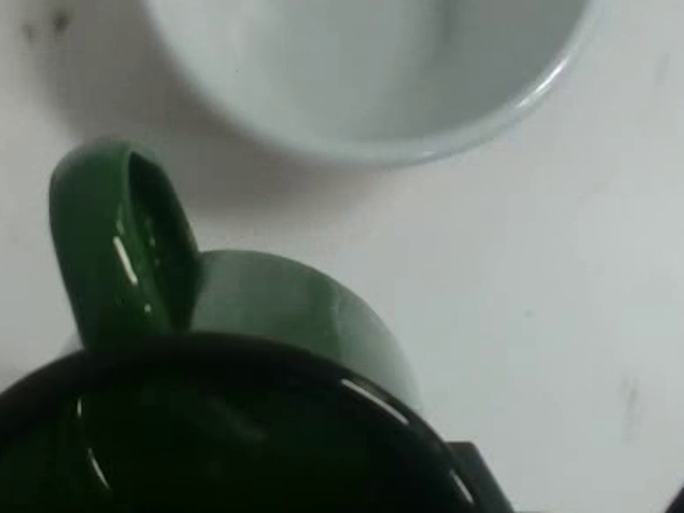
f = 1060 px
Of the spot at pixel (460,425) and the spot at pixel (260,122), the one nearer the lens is the spot at pixel (260,122).
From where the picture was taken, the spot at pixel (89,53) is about 15 inches away.
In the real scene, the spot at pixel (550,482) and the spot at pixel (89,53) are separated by 9 inches, point to point.
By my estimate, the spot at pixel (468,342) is 15 inches from the camera.
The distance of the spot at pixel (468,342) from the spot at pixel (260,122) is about 5 inches.
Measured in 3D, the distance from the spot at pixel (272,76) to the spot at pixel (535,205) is 4 inches.
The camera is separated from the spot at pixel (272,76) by 15 inches.
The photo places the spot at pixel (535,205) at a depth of 16 inches.
